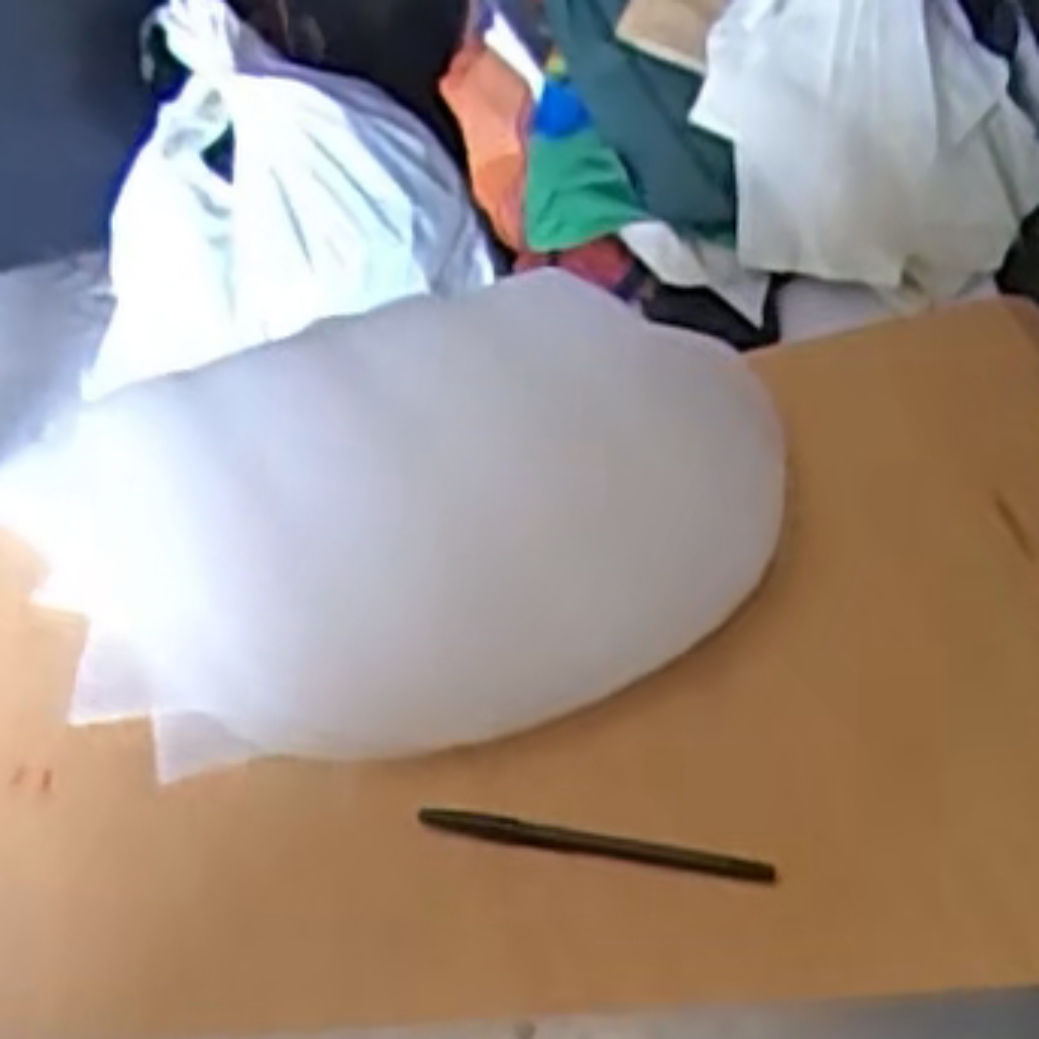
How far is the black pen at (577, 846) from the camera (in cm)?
70.4
